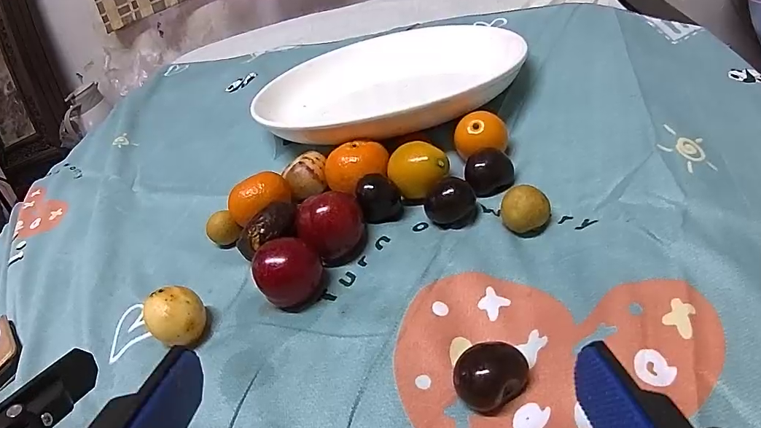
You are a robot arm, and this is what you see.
Which horizontal direction in the camera image points from the single dark plum toward the yellow fruit at (173, 317): right or left?
[A] right
[B] left
Answer:
B
Measuring how far the yellow fruit at (173, 317) is from the single dark plum, with the tape's end hooked on the yellow fruit at (173, 317), which way does the tape run across the photo: left or right?
[A] right
[B] left
Answer:
A
